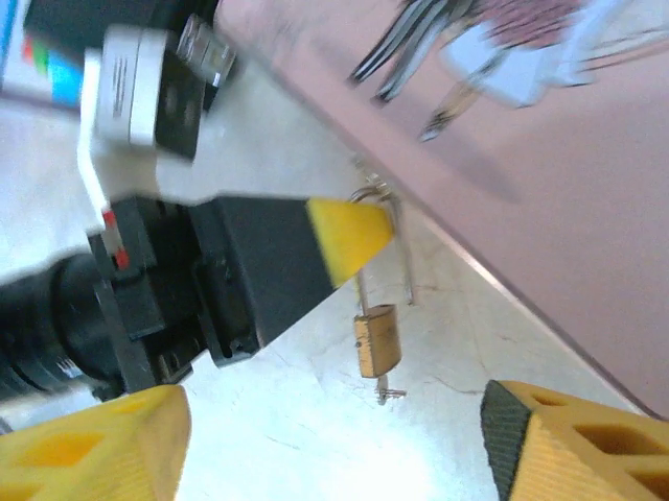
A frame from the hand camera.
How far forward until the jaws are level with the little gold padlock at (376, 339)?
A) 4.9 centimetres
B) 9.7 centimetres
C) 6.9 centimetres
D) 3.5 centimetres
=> C
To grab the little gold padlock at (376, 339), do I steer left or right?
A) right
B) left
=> A
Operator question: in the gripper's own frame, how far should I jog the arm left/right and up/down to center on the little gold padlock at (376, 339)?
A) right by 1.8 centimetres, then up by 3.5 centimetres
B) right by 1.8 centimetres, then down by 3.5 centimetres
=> B
